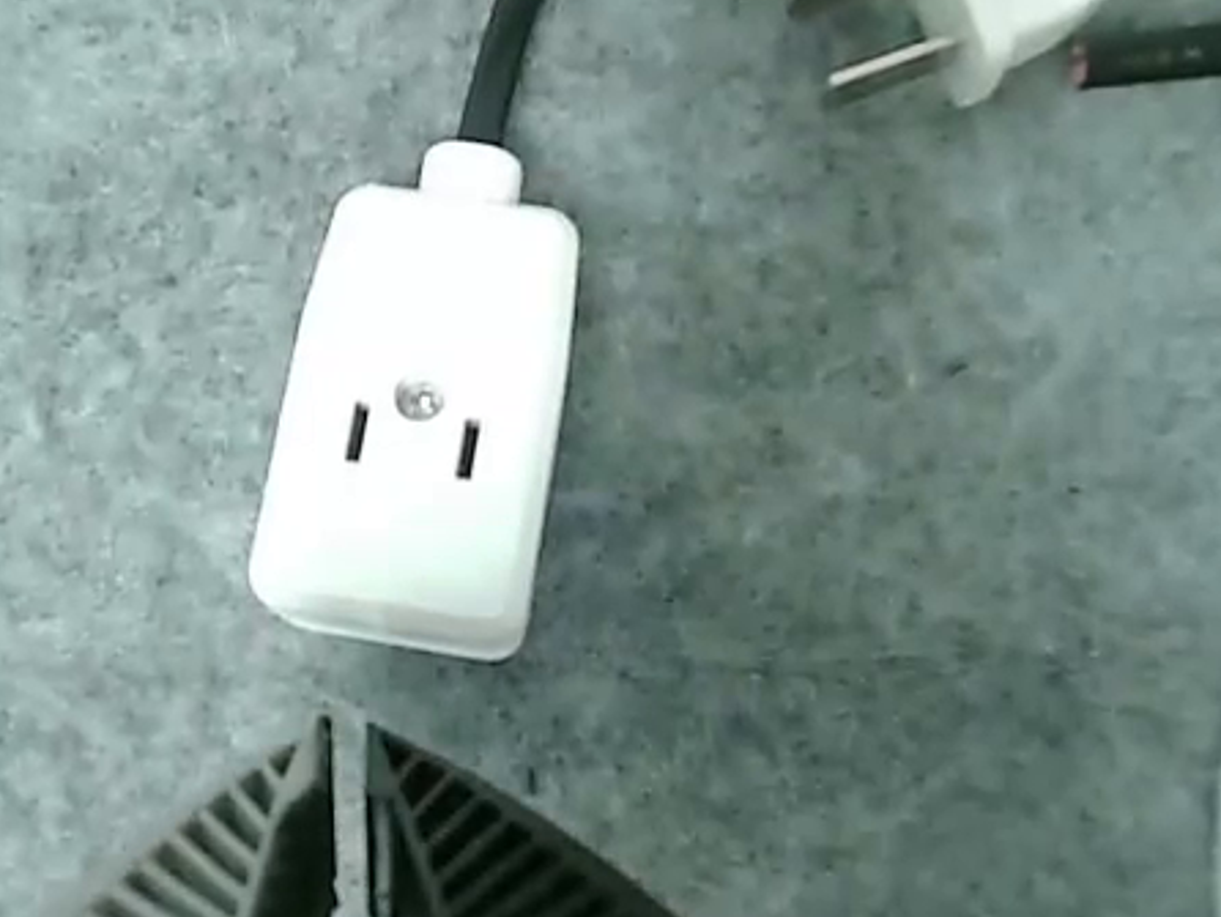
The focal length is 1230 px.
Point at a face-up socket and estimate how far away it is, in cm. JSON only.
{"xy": [417, 436], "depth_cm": 13.1}
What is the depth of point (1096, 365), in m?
0.15
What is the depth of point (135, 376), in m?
0.16
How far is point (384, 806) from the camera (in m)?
0.12
